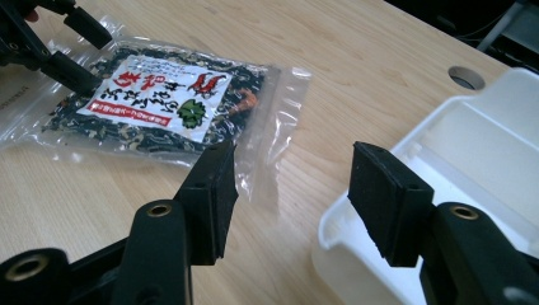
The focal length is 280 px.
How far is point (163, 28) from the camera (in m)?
0.364
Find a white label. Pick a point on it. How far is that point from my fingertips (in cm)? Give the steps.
Where the fingertips would meet: at (290, 168), depth ≈ 11.2 cm
White label: at (162, 94), depth ≈ 26.4 cm
Forward = object depth − fingertip depth = 26.4 − 11.2 = 15.2 cm
Right of the fingertips ≈ -11.1 cm
Down from the fingertips ≈ -6.2 cm
Straight-line distance = √(forward² + right² + down²) = √(15.2² + (-11.1)² + (-6.2)²) = 19.8 cm
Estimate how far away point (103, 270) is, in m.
0.065
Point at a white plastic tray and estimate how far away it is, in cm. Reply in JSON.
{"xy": [470, 149], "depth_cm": 25.5}
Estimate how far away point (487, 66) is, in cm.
39.4
